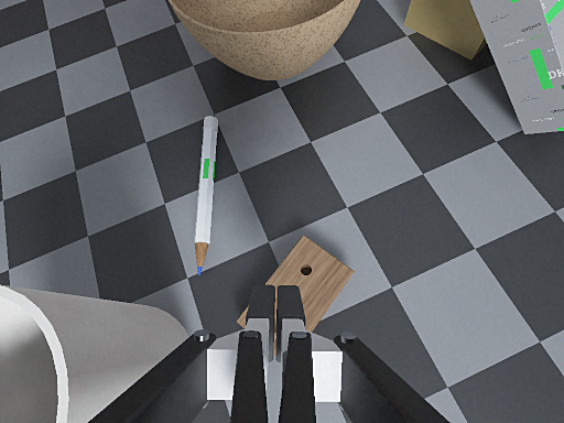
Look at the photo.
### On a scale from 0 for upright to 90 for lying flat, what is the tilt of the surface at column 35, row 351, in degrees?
0 degrees.

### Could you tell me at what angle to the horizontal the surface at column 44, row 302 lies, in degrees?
90 degrees.

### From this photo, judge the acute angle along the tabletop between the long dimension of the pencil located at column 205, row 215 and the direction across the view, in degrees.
89 degrees.

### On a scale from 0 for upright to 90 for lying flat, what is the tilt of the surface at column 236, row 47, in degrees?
11 degrees.

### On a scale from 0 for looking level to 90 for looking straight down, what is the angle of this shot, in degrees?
69 degrees.

